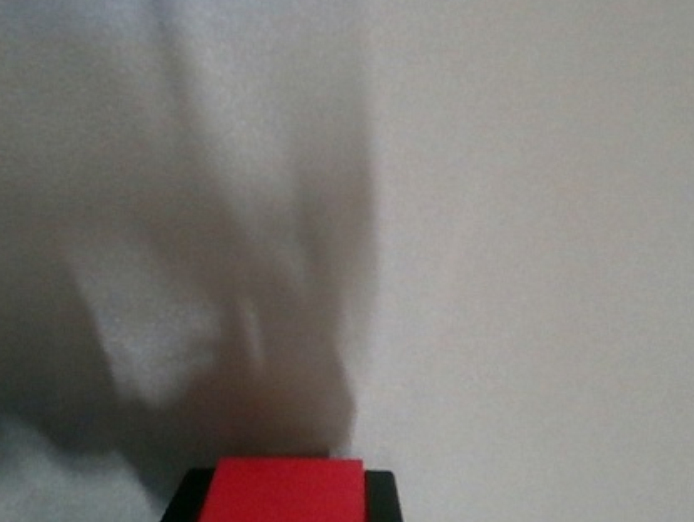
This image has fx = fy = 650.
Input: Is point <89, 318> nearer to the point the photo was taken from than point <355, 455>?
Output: yes
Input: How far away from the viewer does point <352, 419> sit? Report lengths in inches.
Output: 6.7
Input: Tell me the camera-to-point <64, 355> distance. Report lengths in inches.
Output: 5.4
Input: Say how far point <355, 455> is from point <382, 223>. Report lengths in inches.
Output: 2.7
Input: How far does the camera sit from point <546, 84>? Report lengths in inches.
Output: 6.0
